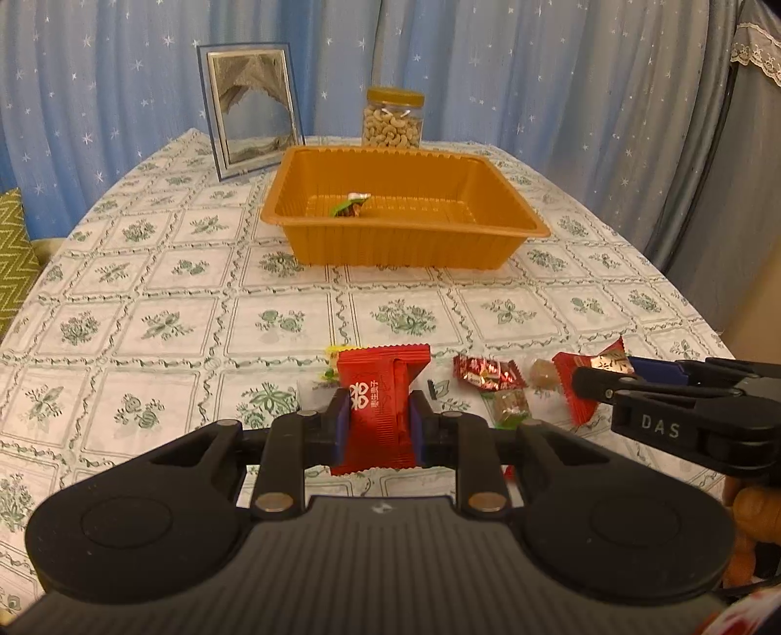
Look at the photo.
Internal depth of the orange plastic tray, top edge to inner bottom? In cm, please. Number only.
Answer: 6.1
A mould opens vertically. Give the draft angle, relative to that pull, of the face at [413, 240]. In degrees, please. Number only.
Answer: 20
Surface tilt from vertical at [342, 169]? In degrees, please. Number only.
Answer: 12
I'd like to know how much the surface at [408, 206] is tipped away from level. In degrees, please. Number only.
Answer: 4
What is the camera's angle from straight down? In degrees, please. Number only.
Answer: 48
